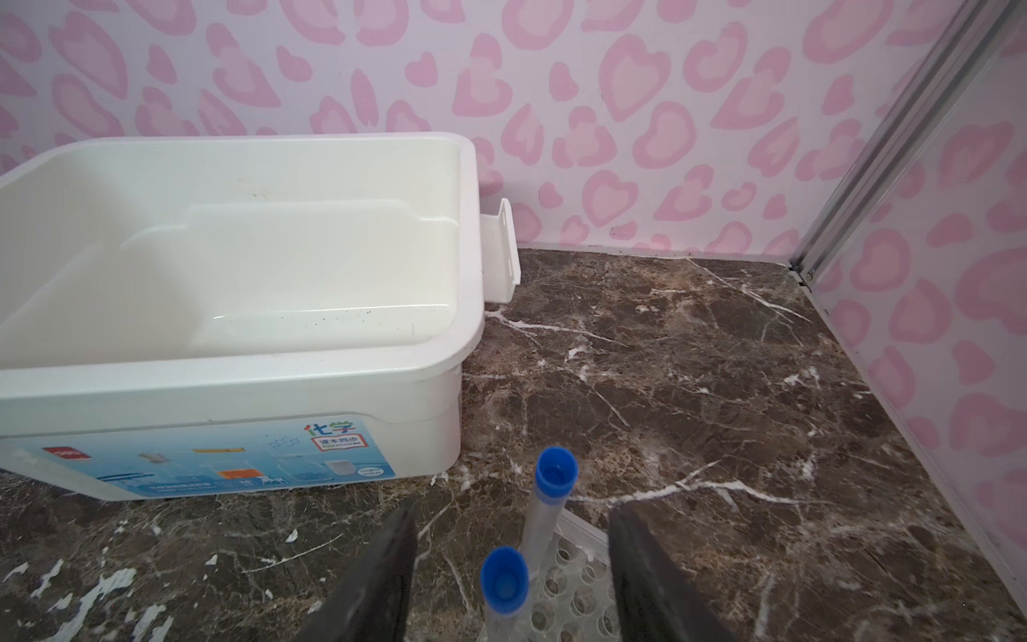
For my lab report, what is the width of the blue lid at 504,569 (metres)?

My estimate is 0.015 metres.

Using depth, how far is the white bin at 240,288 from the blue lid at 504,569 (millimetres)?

About 393 millimetres.

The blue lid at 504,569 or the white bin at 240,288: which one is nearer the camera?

The blue lid is nearer.

